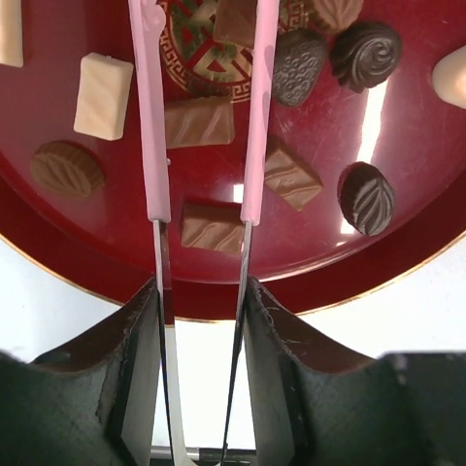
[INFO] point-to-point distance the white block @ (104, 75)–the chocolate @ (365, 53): 112 mm
